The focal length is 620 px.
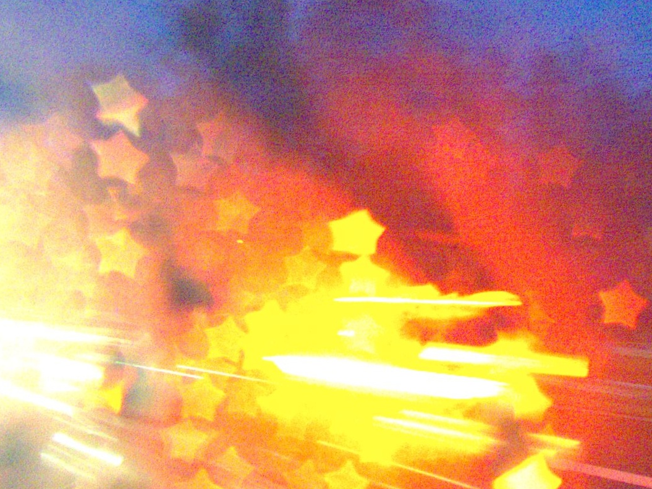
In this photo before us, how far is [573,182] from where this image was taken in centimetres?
2202

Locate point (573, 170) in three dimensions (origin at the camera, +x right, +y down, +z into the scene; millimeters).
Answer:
(9226, -2660, 22058)

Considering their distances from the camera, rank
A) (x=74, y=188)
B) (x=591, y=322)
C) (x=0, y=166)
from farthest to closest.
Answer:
(x=0, y=166) > (x=74, y=188) > (x=591, y=322)

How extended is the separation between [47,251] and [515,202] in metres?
43.5

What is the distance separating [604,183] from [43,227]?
1852 inches

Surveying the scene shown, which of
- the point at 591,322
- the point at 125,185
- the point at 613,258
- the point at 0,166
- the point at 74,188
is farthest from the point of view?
the point at 0,166

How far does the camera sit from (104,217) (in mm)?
53582

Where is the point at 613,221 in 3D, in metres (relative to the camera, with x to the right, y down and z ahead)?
(11.03, -0.90, 22.51)

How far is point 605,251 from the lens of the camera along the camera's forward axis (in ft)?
81.1

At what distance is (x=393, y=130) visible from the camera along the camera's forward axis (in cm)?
223

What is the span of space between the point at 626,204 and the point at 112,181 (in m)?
43.9

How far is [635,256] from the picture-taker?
21912 mm

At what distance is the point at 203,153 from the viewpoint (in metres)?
40.1

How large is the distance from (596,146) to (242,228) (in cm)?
2470

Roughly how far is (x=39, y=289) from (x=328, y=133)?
60.5 m

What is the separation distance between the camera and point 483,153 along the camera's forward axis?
26.3 meters

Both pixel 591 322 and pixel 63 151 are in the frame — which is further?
pixel 63 151

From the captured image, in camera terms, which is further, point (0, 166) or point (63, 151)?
point (0, 166)

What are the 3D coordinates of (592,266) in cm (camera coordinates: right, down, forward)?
(1026, 81, 2263)

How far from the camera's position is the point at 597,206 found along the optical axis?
21308mm

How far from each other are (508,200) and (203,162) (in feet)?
77.3

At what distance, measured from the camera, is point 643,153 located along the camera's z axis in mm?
19562
